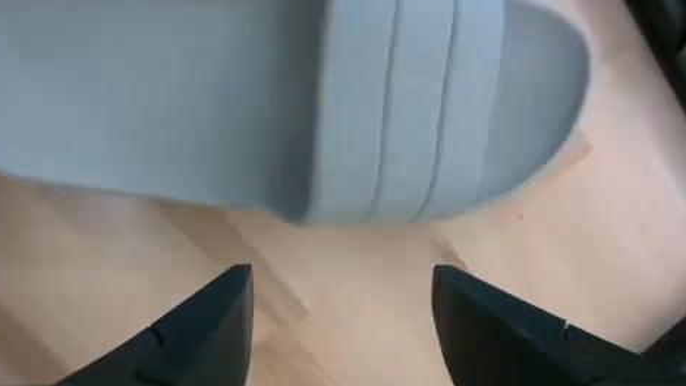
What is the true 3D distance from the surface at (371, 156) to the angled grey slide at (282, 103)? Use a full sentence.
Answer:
The angled grey slide at (282, 103) lies at a distance from the surface at (371, 156) of about 4.5 cm.
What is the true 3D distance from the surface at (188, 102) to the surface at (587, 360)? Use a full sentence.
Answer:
The surface at (587, 360) lies at a distance from the surface at (188, 102) of about 16.2 cm.
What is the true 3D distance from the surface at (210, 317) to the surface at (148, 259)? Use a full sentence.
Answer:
The surface at (148, 259) lies at a distance from the surface at (210, 317) of about 15.2 cm.
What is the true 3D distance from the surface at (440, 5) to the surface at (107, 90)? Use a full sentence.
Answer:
The surface at (107, 90) lies at a distance from the surface at (440, 5) of about 12.6 cm.
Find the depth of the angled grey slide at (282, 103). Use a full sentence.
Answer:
From the lens, the angled grey slide at (282, 103) is about 18.8 cm away.
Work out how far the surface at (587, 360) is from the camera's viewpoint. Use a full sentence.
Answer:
Relative to the camera, the surface at (587, 360) sits at a depth of 6.6 cm.
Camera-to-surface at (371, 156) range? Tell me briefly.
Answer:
The surface at (371, 156) sits 16.9 cm from the camera.
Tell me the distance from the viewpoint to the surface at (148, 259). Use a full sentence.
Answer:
The picture puts the surface at (148, 259) at a depth of 21.2 cm.
